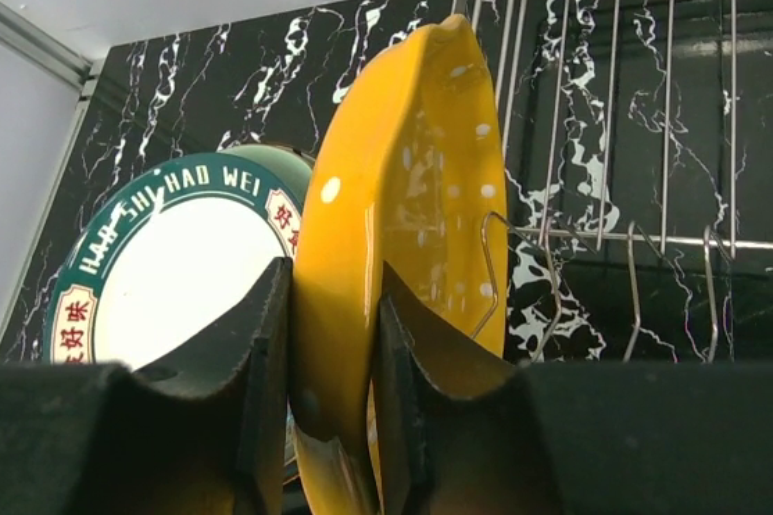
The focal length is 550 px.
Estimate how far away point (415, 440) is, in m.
0.06
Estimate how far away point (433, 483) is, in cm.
6.1
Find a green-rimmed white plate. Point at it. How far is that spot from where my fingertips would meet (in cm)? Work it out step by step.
Where the fingertips would meet: at (330, 272), depth: about 14.9 cm
Green-rimmed white plate: at (186, 265), depth: about 35.2 cm
Ahead = object depth - fingertip depth = 35.2 - 14.9 = 20.3 cm
Right of the fingertips: about -9.6 cm
Down from the fingertips: about 2.2 cm
Distance = sqrt(ahead^2 + right^2 + down^2) = sqrt(20.3^2 + (-9.6)^2 + 2.2^2) = 22.6 cm
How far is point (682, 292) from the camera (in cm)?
28.7
